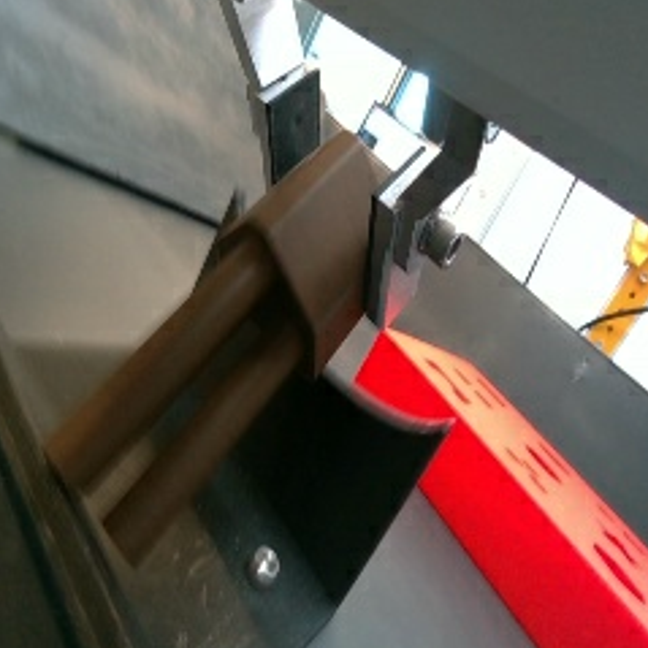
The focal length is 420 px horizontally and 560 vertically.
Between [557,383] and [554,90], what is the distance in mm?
517

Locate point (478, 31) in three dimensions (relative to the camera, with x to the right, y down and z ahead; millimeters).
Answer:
(25, -35, 68)

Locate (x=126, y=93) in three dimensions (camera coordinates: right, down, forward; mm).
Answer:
(-161, -141, 341)

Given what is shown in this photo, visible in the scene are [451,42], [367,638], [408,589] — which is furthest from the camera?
[408,589]

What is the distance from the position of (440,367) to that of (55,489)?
0.320 metres

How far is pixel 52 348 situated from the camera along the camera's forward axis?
0.157 meters

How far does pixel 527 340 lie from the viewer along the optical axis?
52.9 centimetres

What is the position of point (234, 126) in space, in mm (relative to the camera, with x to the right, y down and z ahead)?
(-98, -163, 463)

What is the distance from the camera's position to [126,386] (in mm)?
94

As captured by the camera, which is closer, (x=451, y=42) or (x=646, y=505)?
(x=451, y=42)

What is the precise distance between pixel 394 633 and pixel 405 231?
136 mm

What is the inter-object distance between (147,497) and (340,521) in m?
0.080

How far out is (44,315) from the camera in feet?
0.582

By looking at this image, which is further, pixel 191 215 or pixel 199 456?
pixel 191 215

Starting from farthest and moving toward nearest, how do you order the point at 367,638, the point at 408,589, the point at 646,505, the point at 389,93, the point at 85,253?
1. the point at 389,93
2. the point at 646,505
3. the point at 85,253
4. the point at 408,589
5. the point at 367,638

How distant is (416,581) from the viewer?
0.217 m

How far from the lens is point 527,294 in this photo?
0.539m

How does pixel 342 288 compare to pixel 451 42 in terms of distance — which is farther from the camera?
pixel 342 288

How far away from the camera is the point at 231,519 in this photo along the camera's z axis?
0.504 feet

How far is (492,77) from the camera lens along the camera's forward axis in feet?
0.223

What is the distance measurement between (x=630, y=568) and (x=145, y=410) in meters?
0.339

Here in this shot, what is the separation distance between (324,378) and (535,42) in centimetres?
11.5

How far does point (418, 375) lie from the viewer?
30.9 cm
